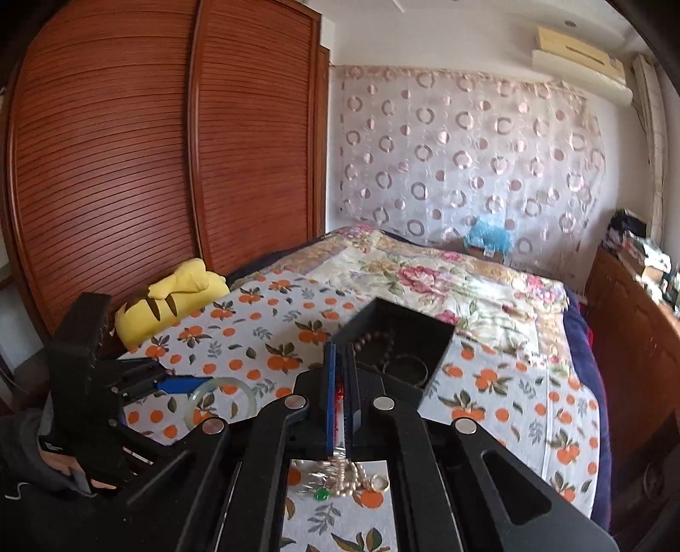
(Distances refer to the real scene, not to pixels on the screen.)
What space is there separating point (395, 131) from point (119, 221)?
198.5 cm

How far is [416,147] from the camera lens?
5.920ft

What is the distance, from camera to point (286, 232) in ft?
4.37

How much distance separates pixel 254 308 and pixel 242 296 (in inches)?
1.97

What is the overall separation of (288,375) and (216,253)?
82.5cm

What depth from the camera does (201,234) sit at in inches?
34.78

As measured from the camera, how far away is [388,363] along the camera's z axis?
1.089 ft

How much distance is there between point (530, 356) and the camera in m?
0.62

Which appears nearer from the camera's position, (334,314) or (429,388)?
(429,388)

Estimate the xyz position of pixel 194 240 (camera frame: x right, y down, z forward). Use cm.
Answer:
(-56.3, -17.8, 90.0)

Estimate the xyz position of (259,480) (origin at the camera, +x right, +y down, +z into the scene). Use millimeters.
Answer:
(-18, 45, 46)

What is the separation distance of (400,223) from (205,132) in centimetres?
174.3

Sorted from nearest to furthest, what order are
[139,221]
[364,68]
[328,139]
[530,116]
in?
1. [139,221]
2. [530,116]
3. [364,68]
4. [328,139]

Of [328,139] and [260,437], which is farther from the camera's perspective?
[328,139]

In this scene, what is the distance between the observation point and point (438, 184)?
6.091ft

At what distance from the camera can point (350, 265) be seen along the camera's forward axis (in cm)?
124.6

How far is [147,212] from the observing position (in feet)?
2.28

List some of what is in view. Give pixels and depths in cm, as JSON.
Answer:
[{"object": "yellow plush toy", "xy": [178, 294], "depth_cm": 64.8}, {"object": "slatted wooden wardrobe", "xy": [127, 170], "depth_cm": 57.4}, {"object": "floral quilt", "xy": [425, 271], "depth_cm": 122.7}]
